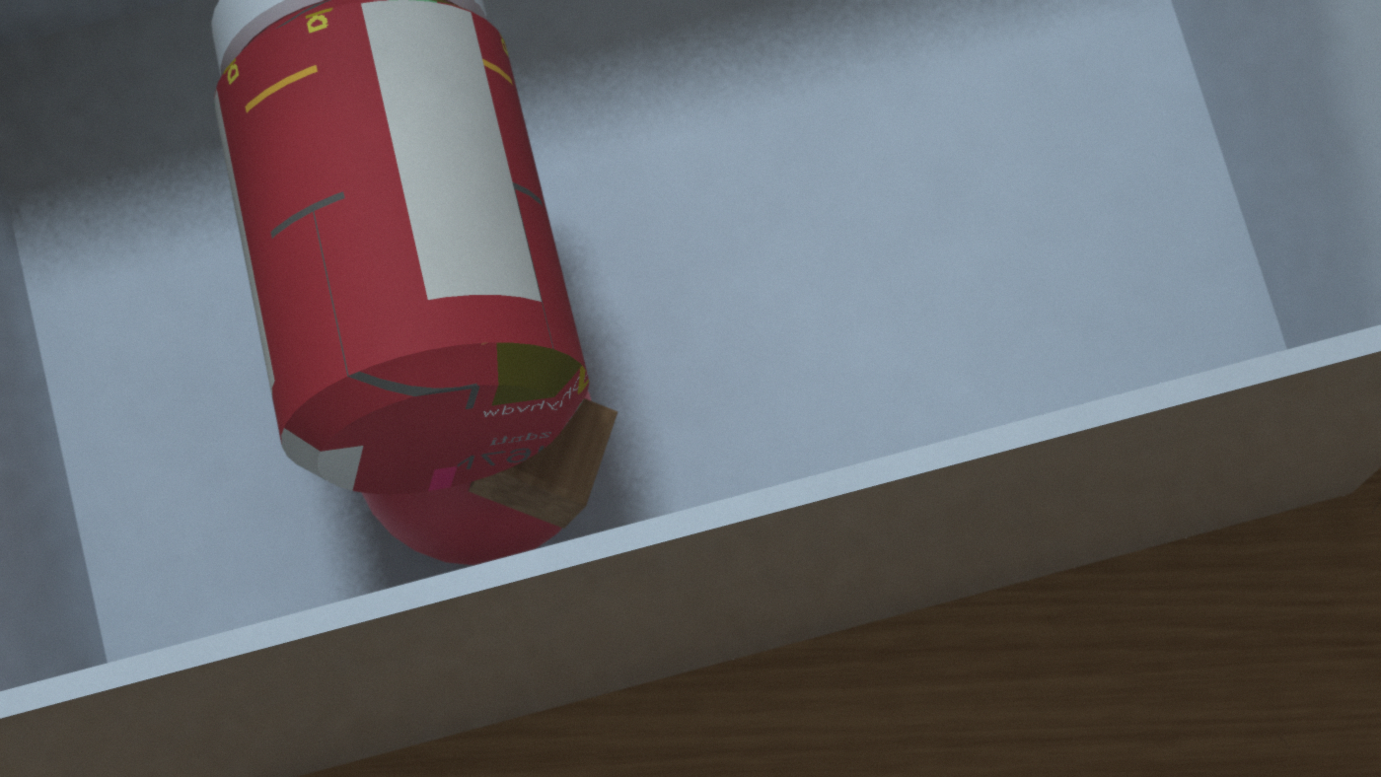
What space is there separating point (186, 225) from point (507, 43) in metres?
0.091

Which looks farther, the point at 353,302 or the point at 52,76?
the point at 52,76

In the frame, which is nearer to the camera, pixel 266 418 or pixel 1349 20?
pixel 1349 20

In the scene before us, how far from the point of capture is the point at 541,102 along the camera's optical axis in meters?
0.664

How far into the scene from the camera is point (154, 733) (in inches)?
20.39

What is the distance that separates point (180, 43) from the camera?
66.9cm

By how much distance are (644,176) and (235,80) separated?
0.142 metres

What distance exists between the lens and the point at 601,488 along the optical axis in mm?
640

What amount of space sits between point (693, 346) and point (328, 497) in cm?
9.5

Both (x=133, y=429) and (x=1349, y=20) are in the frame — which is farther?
(x=133, y=429)

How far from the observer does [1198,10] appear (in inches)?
25.42

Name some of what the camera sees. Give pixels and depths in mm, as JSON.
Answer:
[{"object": "jar", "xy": [394, 240], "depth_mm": 514}]

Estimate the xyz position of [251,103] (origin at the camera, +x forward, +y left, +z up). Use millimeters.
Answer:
(537, 88, 57)

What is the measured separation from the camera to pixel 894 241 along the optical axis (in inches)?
25.74

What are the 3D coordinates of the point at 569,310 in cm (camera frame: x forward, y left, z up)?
(53.5, 2.4, 1.6)

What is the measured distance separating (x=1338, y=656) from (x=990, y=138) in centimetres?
15.0

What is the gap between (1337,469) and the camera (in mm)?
597

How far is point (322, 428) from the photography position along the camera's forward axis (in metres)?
0.516
